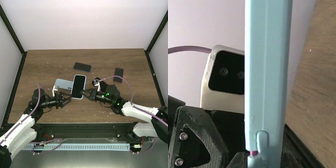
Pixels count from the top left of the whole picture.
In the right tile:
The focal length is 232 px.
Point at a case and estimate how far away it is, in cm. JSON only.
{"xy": [267, 47], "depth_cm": 6.1}
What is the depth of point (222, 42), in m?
0.656
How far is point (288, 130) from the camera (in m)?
0.623
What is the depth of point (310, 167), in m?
0.463
